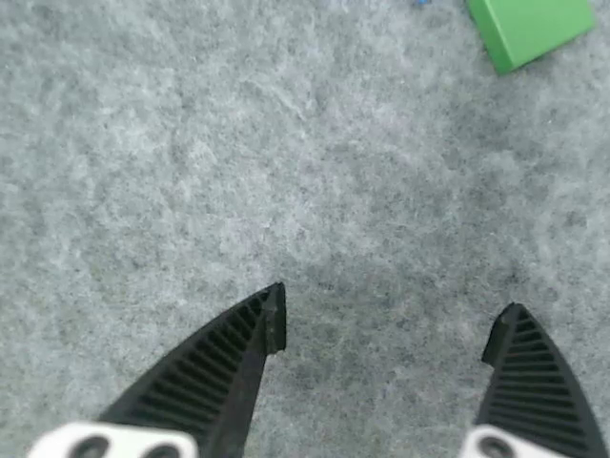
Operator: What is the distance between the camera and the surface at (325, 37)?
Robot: 5.3 in.
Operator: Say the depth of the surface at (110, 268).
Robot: 5.1 in.
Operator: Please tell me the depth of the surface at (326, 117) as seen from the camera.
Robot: 5.4 in.
